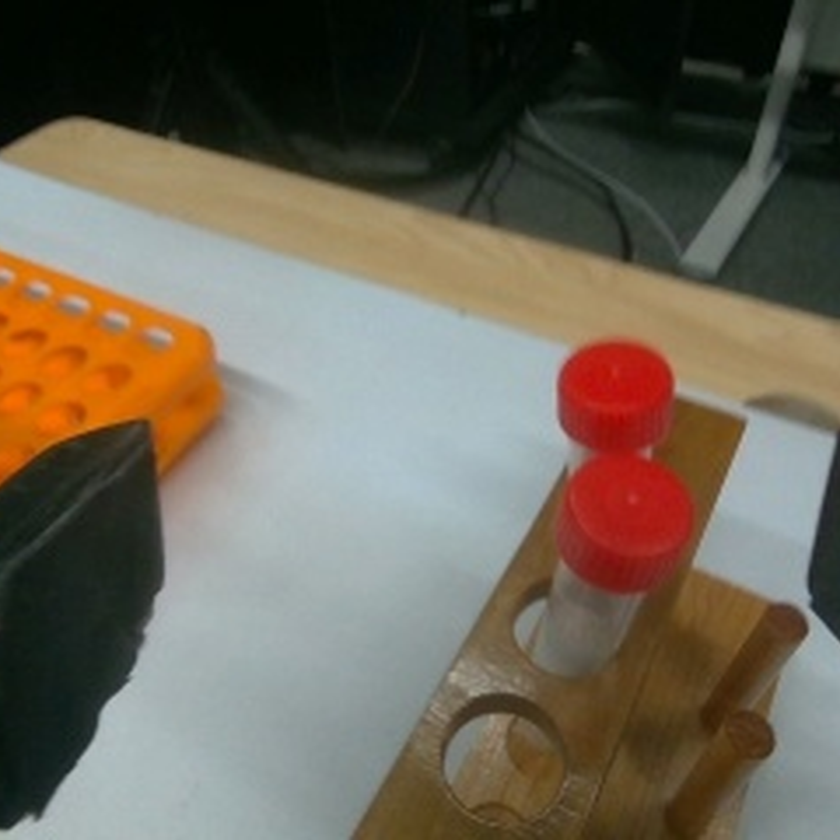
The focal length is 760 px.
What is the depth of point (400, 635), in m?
0.249
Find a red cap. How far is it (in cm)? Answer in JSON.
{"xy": [624, 526], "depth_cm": 11.8}
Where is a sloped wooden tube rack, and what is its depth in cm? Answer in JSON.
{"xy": [593, 757], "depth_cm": 13.8}
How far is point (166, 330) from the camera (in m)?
0.288
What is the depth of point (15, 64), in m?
1.243
